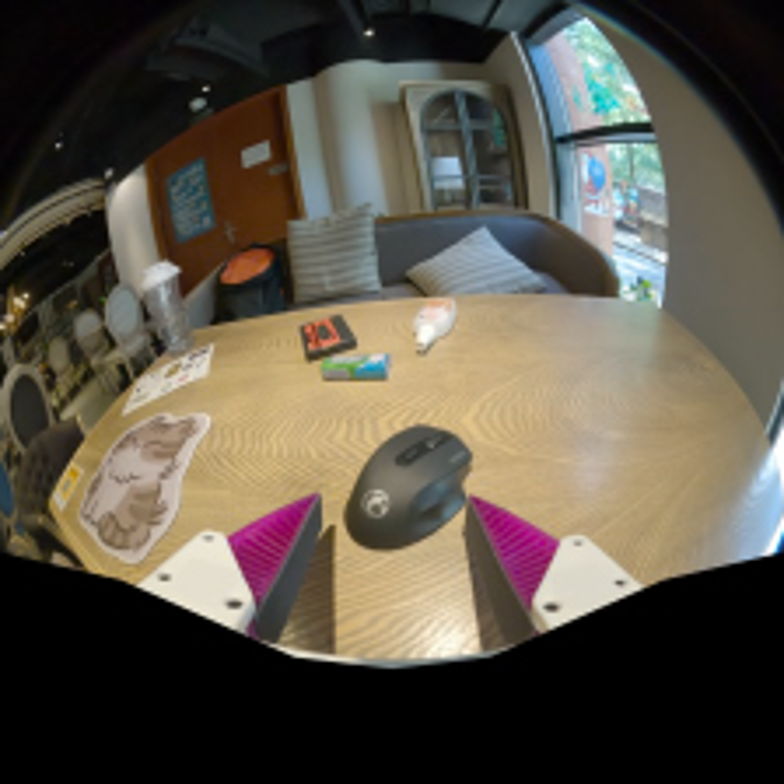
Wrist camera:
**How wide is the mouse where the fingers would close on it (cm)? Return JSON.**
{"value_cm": 7.1}

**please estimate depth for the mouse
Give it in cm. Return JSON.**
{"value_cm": 20.5}

